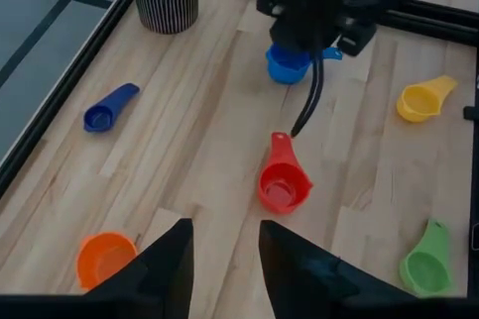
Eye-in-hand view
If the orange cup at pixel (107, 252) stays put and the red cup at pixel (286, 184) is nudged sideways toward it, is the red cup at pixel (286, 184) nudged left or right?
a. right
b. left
b.
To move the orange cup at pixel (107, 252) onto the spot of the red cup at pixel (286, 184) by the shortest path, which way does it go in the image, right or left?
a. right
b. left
a.
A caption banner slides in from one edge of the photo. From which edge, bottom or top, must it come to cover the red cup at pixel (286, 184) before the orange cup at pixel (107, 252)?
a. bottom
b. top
b.
